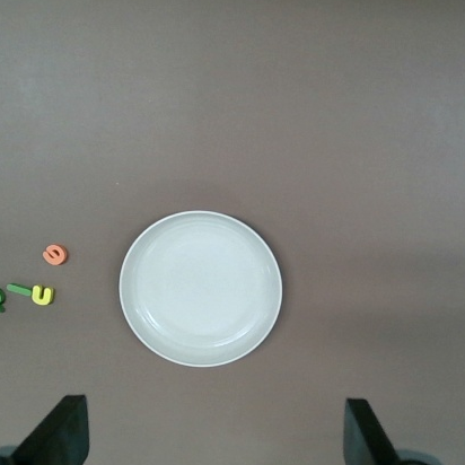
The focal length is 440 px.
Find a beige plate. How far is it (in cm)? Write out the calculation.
Position in the image: (202, 288)
Opposite edges: (119, 289), (282, 289)
Span in pixels = 282 - 119 = 163 px
Actual span ~ 20.1 cm
Distance = focal length * actual span / span in pixels = 440 * 20.1 / 163 = 54.3 cm
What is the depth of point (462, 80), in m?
0.506
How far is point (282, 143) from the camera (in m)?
0.523
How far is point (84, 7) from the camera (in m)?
0.495
